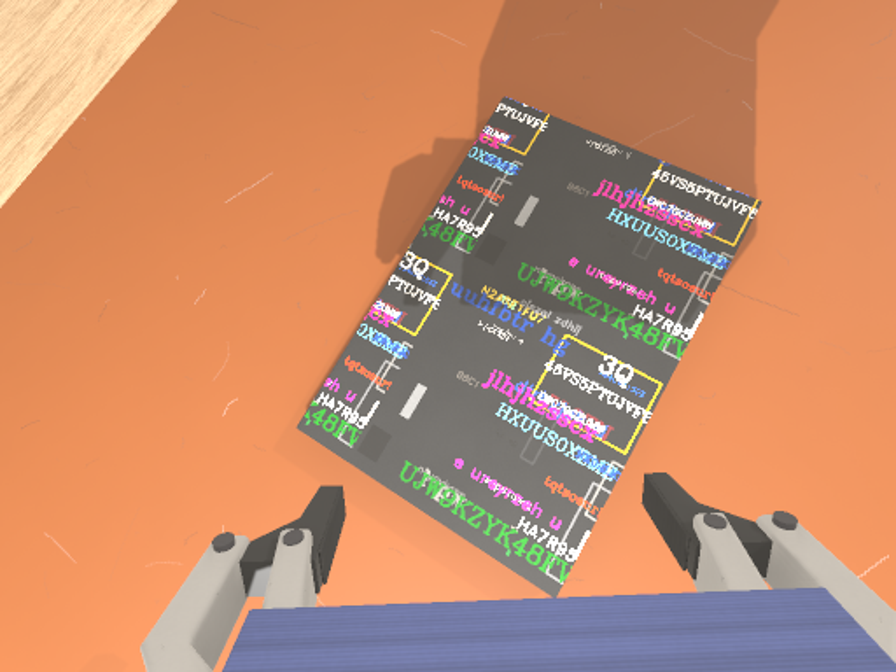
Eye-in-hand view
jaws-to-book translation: Right 2 cm, up 2 cm and forward 7 cm
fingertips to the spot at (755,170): 18 cm
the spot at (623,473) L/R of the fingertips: Right
